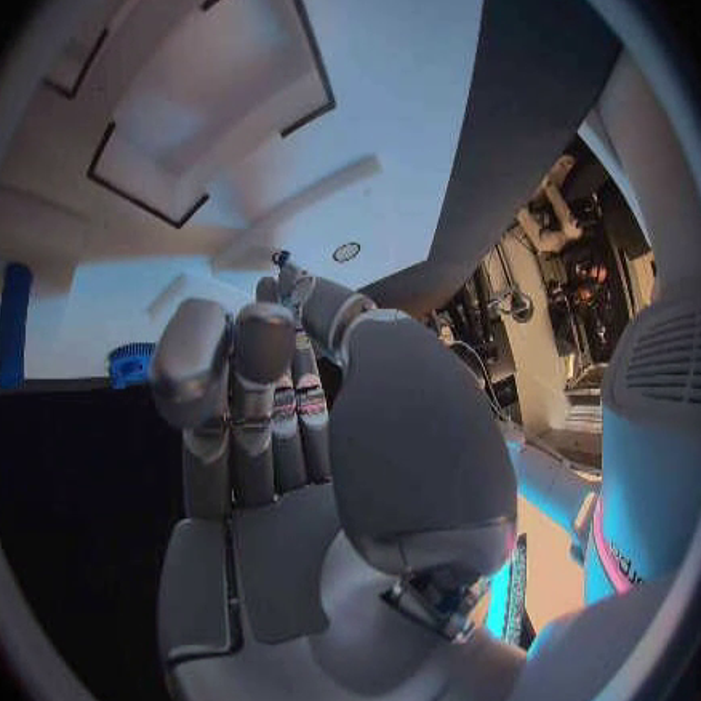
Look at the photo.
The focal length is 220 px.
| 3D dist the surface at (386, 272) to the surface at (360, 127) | 6.8 inches |
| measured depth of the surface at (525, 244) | 86.8 inches |
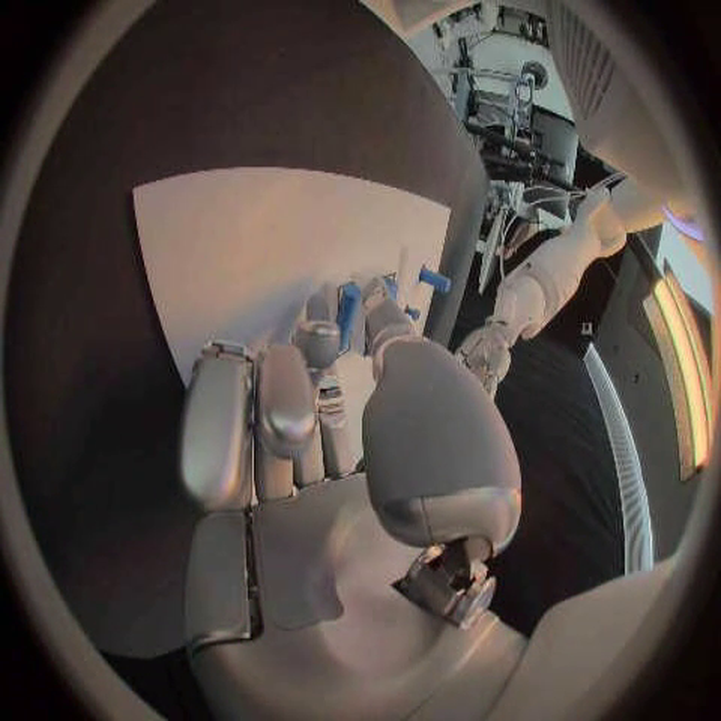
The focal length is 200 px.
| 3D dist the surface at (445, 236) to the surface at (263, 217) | 13.3 inches |
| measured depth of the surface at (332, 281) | 6.3 inches |
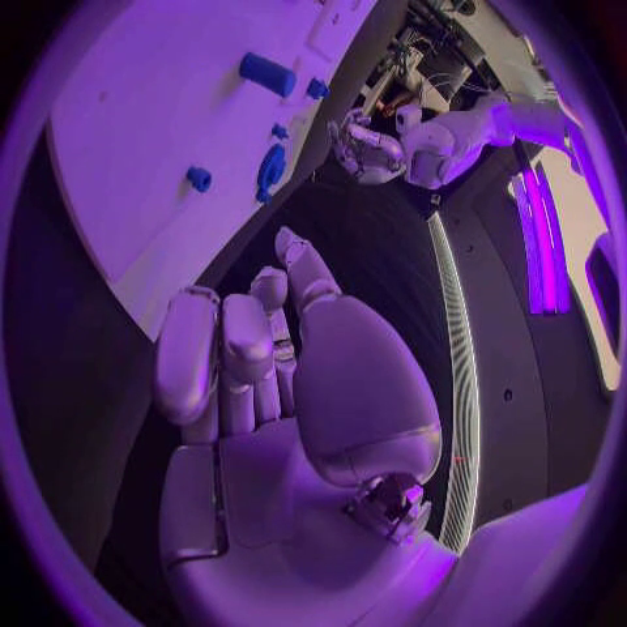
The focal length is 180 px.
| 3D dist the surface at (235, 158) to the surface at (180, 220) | 2.9 inches |
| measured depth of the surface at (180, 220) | 4.6 inches |
